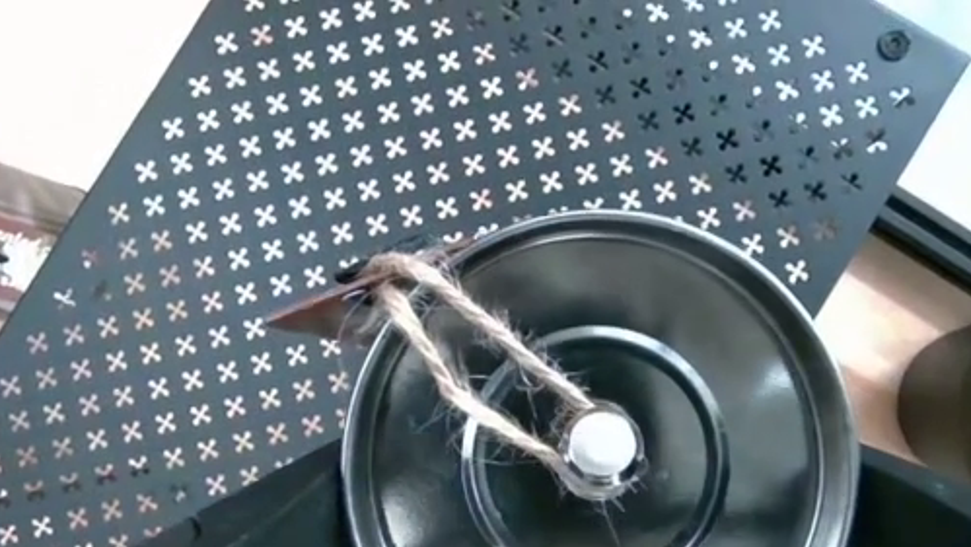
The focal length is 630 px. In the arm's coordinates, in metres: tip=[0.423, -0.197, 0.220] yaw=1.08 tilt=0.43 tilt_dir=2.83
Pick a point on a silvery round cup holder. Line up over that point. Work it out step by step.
Silvery round cup holder: pixel (602, 456)
Spot straight below the gripper: (602, 459)
Offset right in the picture: about 0.000 m
Offset up in the picture: about 0.002 m
Picture right, in the arm's axes = (cos(yaw), sin(yaw)) = (cos(1.08), sin(1.08)) = (0.471, 0.882)
Picture up, in the arm's axes = (-sin(yaw), cos(yaw)) = (-0.882, 0.471)
Move = offset right * picture right + offset up * picture up = 0.000 * (0.471, 0.882) + 0.002 * (-0.882, 0.471) = (-0.002, 0.001) m
Goal = tip + move = (0.423, -0.197) + (-0.002, 0.001) = (0.421, -0.196) m
Distance to move = sqrt((-0.002)^2 + 0.001^2) = 0.002 m
Lined up to begin with (within 0.02 m)? 0.002 < 0.02, so yes
